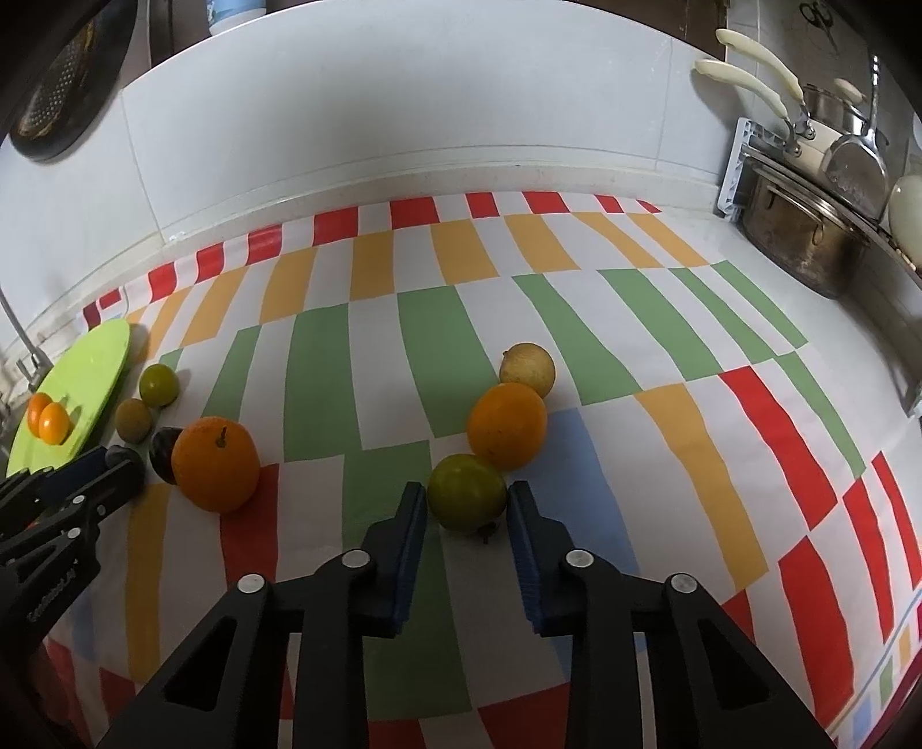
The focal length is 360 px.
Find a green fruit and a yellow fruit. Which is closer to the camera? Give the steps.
Green fruit: at (465, 492), depth ≈ 11.0 cm
Yellow fruit: at (526, 362), depth ≈ 15.0 cm
Comparison: 11.0 < 15.0
Closer to the camera: green fruit
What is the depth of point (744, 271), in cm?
25.2
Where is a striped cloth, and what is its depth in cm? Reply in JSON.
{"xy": [706, 446], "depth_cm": 14.4}
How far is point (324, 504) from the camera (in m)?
0.132
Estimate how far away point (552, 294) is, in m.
0.221
